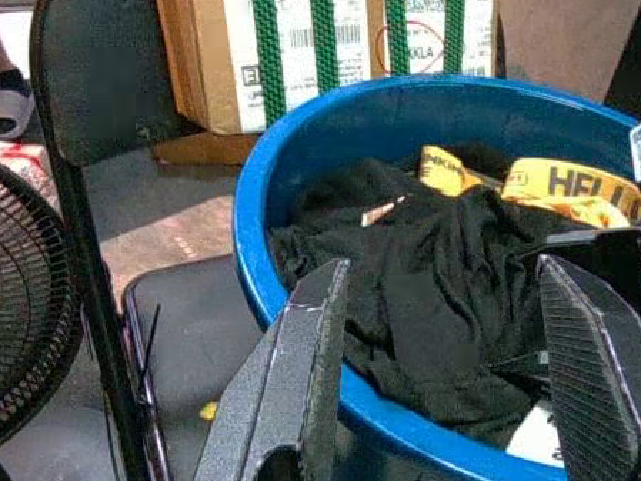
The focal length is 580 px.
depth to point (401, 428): 20 cm
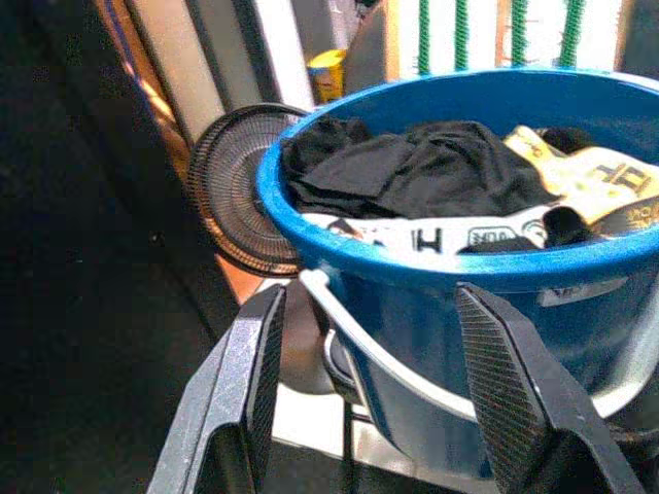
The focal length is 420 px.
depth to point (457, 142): 33 cm
